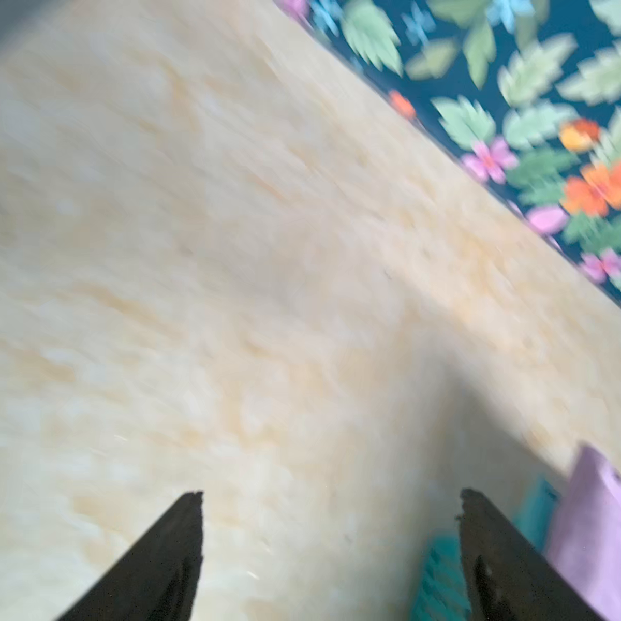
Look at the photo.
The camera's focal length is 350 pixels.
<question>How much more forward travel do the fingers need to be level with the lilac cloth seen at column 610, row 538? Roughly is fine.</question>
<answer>7 cm</answer>
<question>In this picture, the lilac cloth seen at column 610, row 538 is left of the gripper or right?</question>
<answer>Right</answer>
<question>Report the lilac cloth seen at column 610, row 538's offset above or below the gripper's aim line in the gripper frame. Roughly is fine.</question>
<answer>Down 12 cm</answer>
